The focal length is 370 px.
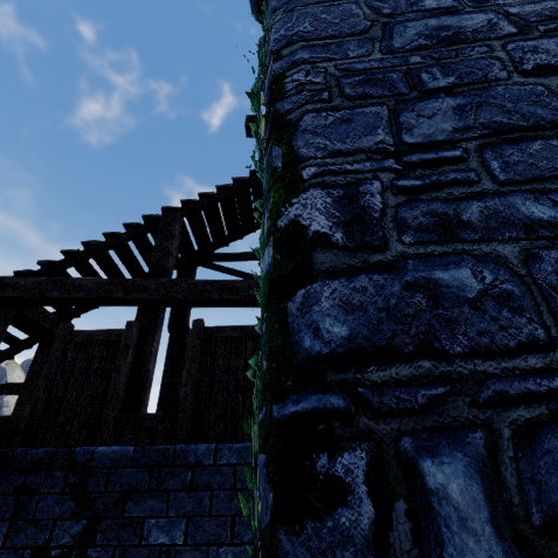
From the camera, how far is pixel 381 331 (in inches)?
72.0

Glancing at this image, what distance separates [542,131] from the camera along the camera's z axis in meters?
2.37

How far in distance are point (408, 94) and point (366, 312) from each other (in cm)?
190

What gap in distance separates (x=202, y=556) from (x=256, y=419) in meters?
1.84

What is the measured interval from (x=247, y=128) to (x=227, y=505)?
561 centimetres

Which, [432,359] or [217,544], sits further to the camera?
[217,544]

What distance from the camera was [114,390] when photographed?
4.91 metres

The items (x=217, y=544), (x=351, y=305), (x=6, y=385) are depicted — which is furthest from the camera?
(x=6, y=385)

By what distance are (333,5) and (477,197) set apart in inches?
116

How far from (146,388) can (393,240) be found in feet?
15.1

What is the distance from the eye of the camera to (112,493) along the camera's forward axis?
3.50m

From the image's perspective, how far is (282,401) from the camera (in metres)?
1.83

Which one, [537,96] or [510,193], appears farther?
[537,96]

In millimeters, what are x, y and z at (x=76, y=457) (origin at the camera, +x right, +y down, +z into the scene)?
(-1869, 1630, 3657)

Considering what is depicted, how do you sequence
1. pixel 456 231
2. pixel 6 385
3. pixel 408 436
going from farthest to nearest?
pixel 6 385, pixel 456 231, pixel 408 436

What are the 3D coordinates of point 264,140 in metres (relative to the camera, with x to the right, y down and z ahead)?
(-0.12, -1.26, 3.28)

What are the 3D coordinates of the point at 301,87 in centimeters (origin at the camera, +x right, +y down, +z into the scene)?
(19, -163, 301)

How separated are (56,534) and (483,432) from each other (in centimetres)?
356

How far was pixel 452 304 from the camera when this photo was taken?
6.07 feet

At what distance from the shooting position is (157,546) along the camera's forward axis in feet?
10.8

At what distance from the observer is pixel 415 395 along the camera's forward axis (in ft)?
5.46

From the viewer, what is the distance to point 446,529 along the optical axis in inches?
56.2
